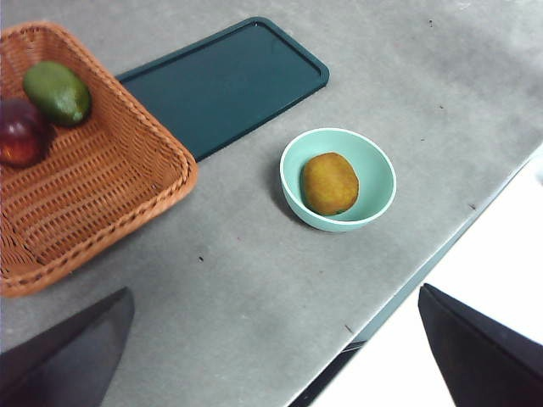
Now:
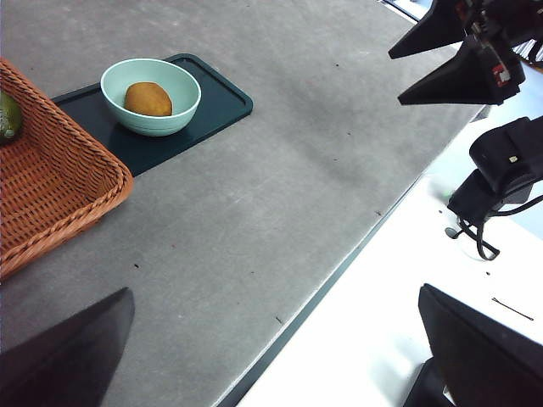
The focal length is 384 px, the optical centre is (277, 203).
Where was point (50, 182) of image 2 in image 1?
[118, 167]
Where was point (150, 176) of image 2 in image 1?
[217, 160]
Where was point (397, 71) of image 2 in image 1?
[505, 26]
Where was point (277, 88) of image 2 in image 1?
[358, 53]
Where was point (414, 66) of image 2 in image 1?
[526, 20]
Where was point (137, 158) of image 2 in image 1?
[206, 138]
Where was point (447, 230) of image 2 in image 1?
out of view
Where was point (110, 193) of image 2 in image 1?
[175, 185]
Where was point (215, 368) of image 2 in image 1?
[278, 377]
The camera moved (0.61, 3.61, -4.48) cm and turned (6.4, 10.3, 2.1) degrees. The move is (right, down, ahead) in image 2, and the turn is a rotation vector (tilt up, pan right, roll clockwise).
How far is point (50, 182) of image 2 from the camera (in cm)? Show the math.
In image 1: (118, 167)
Lens distortion: small
Corrected for the turn = (118, 167) rotated by (-6.4, -10.3, -2.1) degrees = (30, 216)
Disparity in y = 216 - 182 = 34 px
Pixels from centre = 216 - 203 = 13 px
Depth = (focal length * move down - pixels from centre * move ahead) / disparity = (384 * 3.61 - 13 * (-4.48)) / 34 = (1386.24 - (-58.24)) / 34 = 1444.48 / 34 = 42.5 cm
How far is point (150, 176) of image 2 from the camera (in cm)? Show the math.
In image 1: (217, 160)
Lens distortion: small
Corrected for the turn = (217, 160) rotated by (-6.4, -10.3, -2.1) degrees = (143, 206)
Disparity in y = 206 - 176 = 30 px
Pixels from centre = 206 - 203 = 3 px
Depth = (focal length * move down - pixels from centre * move ahead) / disparity = (384 * 3.61 - 3 * (-4.48)) / 30 = (1386.24 - (-13.44)) / 30 = 1399.68 / 30 = 46.7 cm
